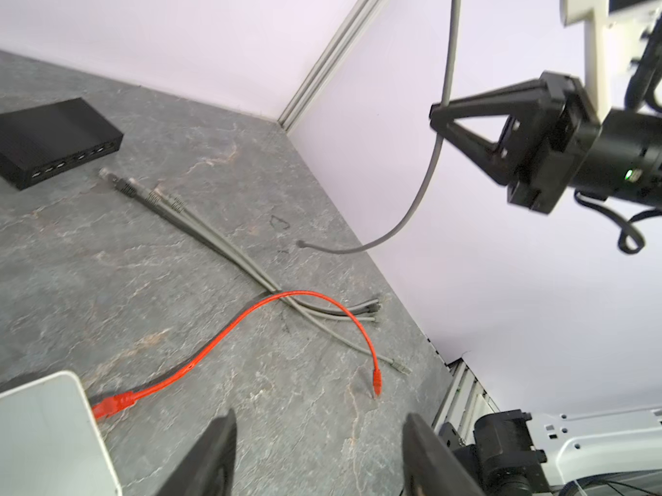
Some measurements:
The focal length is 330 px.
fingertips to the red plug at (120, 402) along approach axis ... 0.129m
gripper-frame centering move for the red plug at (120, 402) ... Left: 0.156m, down: 0.139m
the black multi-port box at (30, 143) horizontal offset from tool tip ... Left: 0.285m
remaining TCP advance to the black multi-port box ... 0.287m
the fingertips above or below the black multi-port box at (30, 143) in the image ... Below
